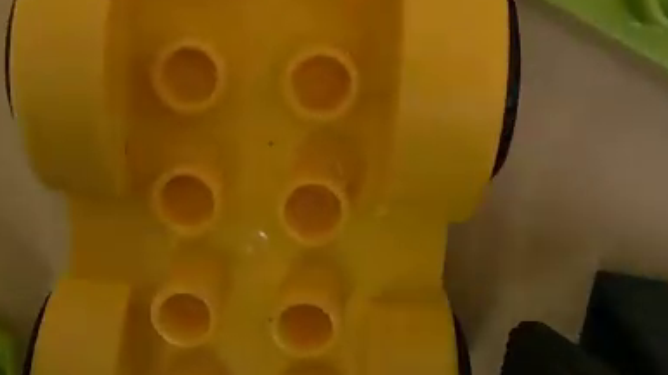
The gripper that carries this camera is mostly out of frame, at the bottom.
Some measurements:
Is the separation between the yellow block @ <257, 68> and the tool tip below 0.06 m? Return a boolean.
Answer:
true
